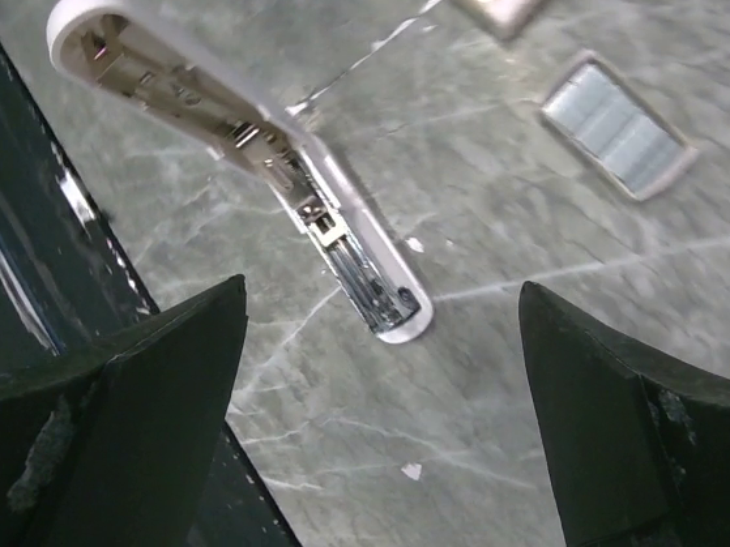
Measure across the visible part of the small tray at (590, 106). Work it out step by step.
True size: about 6.2 cm
Edge pixels: (559, 77), (673, 181)
Apparent size = sqrt((673 - 559)^2 + (181 - 77)^2) = 154 px
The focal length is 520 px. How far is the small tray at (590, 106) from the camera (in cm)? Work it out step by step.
Depth = focal length * true size / apparent size = 520 * 6.2 / 154 = 20.9 cm
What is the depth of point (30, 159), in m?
0.28
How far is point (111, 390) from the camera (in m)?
0.08
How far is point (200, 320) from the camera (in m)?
0.12
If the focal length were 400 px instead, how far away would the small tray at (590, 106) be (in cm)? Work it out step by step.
Depth = focal length * true size / apparent size = 400 * 6.2 / 154 = 16.1 cm
